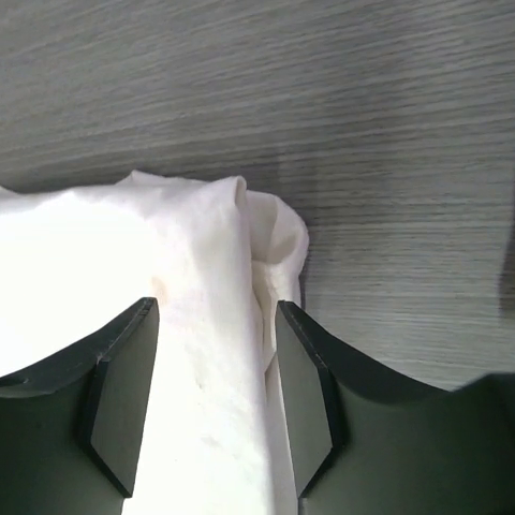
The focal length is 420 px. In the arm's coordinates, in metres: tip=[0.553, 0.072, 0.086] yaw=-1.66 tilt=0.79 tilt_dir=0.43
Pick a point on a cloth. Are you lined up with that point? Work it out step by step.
Cloth: pixel (39, 268)
Going straight down, the gripper lands at: (246, 287)
Gap right in the image ~ -0.133 m
Gap up in the image ~ -0.010 m (measured in the arm's xy plane; from this camera angle, the point appears above the landing spot)
Image right, in the arm's axes = (cos(yaw), sin(yaw)) = (cos(-1.66), sin(-1.66)) = (-0.089, -0.996)
Image up, in the arm's axes = (-sin(yaw), cos(yaw)) = (0.996, -0.089)
Move = gap right * image right + gap up * image up = -0.133 * (-0.089, -0.996) + (-0.010) * (0.996, -0.089) = (0.002, 0.133) m
Goal = tip + move = (0.553, 0.072) + (0.002, 0.133) = (0.555, 0.205) m
Distance to move = sqrt(0.002**2 + 0.133**2) = 0.133 m
Lined up (within 0.02 m)? 0.133 >= 0.02, so no
